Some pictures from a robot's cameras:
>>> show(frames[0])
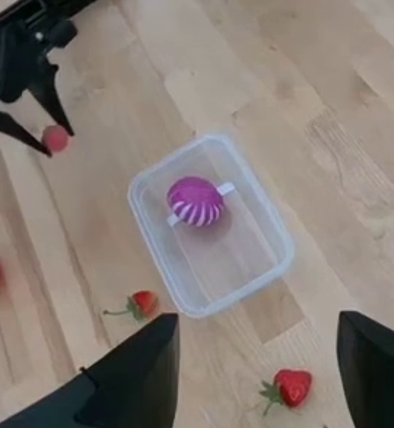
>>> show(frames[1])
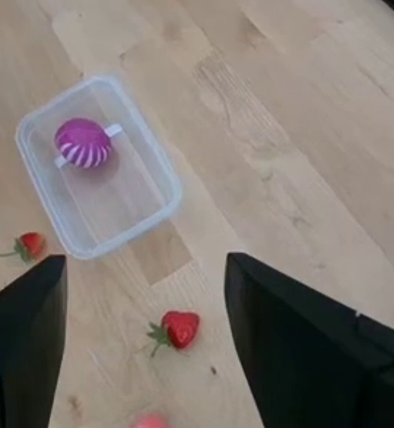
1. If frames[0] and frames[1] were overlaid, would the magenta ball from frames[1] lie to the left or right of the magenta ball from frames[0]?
Left.
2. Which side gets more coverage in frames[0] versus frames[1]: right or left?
Left.
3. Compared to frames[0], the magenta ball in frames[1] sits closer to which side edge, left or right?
Left.
